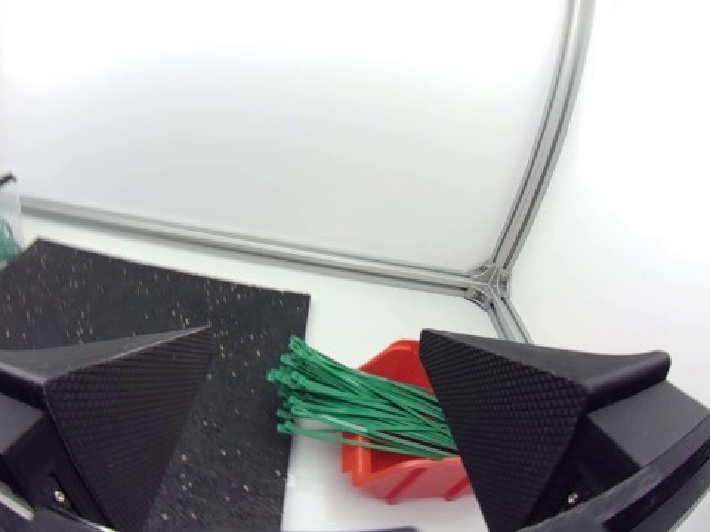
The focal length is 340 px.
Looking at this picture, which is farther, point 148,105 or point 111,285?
point 148,105

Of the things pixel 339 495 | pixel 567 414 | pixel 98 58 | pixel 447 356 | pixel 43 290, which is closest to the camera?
pixel 567 414

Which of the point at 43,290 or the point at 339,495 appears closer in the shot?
the point at 339,495

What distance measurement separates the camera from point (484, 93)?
497mm

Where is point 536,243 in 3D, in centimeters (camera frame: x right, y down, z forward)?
(34.0, -3.8, 56.4)

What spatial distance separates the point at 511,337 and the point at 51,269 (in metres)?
0.84

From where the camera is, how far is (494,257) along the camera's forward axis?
651 mm

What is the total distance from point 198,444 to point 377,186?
0.49 meters

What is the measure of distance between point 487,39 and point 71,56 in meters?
0.80

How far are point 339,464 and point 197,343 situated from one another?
1.031 ft

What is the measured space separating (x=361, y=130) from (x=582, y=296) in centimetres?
44.7

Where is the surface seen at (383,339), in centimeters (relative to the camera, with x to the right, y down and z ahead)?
(4.6, 11.5, 52.2)

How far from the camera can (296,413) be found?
11.09 inches

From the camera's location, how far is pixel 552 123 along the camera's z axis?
484mm

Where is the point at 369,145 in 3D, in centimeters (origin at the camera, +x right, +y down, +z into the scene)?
(2.7, -20.5, 55.0)

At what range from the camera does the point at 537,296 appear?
54.1 cm

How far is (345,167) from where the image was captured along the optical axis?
1.874ft

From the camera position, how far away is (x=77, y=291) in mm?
405

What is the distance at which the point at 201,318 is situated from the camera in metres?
0.45

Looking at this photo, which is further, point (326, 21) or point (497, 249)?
point (497, 249)

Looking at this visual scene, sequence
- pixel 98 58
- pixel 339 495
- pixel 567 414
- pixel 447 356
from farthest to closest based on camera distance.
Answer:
pixel 98 58 → pixel 339 495 → pixel 447 356 → pixel 567 414

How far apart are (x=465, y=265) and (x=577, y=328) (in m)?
0.30

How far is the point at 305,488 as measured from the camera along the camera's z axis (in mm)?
296
